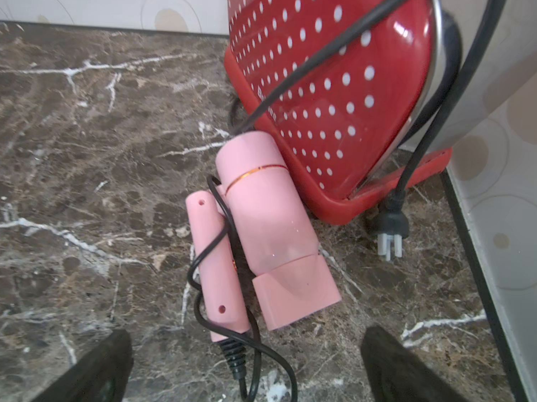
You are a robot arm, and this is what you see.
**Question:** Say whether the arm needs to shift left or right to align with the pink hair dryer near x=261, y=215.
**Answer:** Right.

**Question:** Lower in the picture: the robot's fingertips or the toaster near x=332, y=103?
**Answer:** The robot's fingertips.

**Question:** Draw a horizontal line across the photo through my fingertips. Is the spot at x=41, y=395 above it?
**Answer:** Nope.

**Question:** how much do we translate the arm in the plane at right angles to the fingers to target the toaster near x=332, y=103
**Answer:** Right: 2.4 in / up: 2.8 in.

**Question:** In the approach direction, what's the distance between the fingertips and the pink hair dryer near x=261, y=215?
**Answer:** About 4.6 in.

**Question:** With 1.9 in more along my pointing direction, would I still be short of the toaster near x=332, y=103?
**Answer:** Yep.

